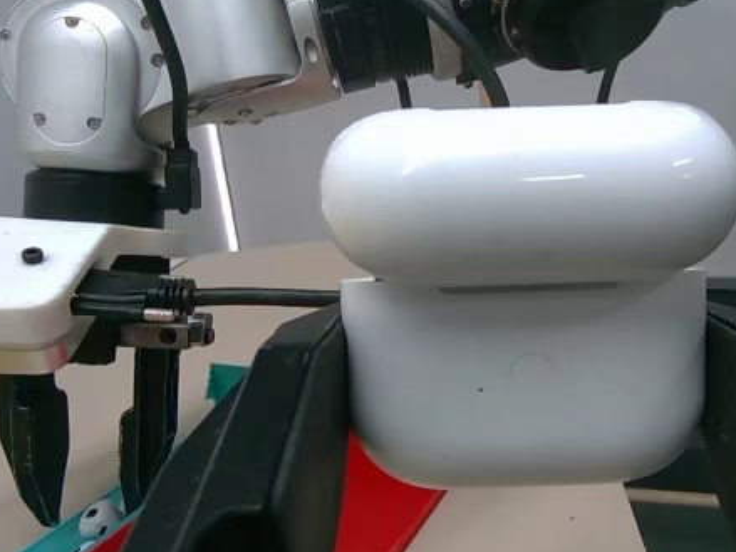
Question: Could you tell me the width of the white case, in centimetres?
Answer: Around 4.9 cm across.

